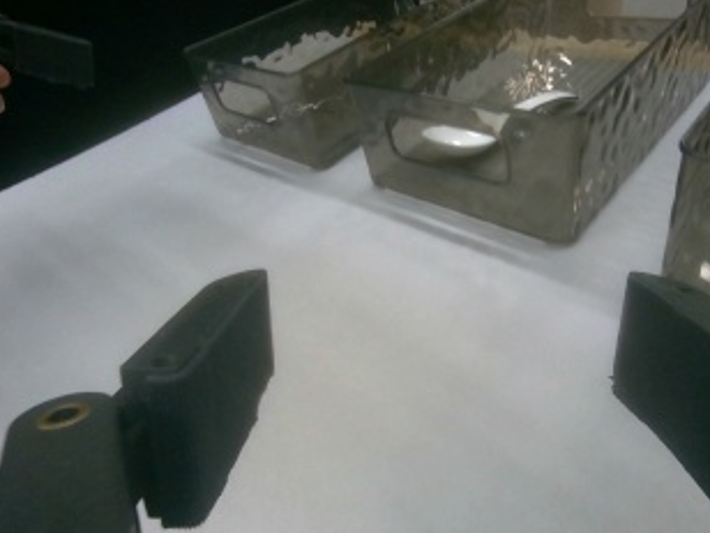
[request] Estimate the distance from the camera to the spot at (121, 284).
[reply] 334 millimeters
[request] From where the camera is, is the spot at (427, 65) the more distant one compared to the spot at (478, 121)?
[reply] Yes
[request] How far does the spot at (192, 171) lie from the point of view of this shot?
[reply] 433 millimeters
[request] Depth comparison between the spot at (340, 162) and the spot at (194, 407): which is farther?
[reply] The spot at (340, 162)
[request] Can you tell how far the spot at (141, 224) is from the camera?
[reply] 387 millimeters
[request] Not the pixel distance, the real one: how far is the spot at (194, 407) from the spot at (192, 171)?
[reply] 395 millimeters
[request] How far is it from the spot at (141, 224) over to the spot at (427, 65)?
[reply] 240 millimeters
